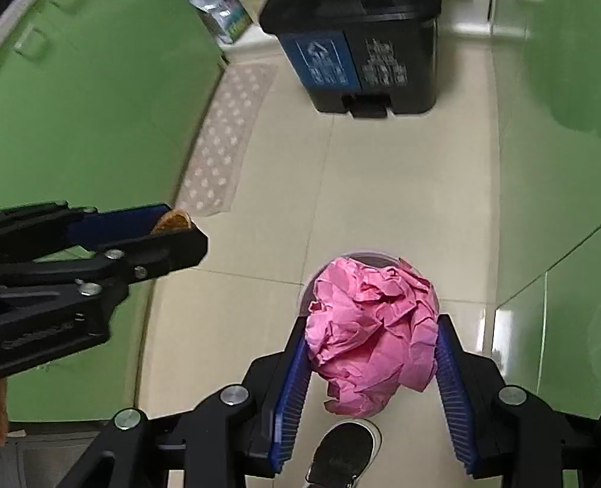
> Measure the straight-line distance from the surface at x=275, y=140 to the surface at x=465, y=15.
68.6 cm.
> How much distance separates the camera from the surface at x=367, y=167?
92.7 cm.
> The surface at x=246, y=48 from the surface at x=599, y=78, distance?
122.2 cm.
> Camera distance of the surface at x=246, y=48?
117.3 cm.
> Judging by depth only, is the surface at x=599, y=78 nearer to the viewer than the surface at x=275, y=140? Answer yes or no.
Yes.
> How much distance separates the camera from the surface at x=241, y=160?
107.6 cm.
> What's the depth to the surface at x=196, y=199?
109.2 cm.
